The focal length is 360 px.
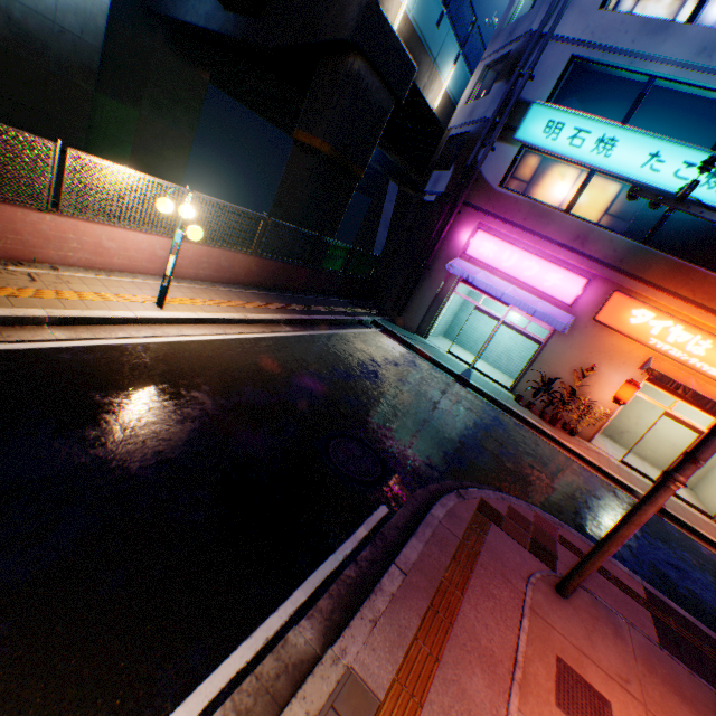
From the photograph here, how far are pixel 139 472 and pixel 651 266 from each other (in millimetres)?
15251

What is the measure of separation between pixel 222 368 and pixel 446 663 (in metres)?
5.73

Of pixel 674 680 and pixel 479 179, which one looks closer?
pixel 674 680

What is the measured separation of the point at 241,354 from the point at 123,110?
1754 cm

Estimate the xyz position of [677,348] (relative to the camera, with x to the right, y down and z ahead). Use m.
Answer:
(10.60, -0.32, 11.88)

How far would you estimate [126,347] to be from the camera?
6.27 metres

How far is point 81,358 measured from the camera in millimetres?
5504

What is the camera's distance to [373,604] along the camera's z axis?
154 inches

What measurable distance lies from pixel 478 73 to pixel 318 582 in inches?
802

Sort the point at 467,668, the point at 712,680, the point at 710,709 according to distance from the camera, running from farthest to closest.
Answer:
the point at 712,680
the point at 710,709
the point at 467,668

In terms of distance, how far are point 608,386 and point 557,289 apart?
399 centimetres

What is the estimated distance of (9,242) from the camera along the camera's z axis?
20.9ft

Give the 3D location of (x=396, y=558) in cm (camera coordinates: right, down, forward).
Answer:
(50, 258, 460)

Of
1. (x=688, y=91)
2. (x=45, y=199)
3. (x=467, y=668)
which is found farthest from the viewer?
(x=688, y=91)

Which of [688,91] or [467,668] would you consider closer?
[467,668]

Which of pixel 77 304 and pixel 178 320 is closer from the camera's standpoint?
pixel 77 304

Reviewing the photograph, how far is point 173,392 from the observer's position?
19.0 feet

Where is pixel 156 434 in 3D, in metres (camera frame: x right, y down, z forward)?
(-2.75, 1.04, 4.88)

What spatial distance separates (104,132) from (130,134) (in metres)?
1.17

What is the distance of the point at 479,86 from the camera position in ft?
53.0

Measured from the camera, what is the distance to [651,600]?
638 centimetres

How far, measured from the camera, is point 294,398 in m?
7.29

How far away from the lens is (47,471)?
3.79 metres
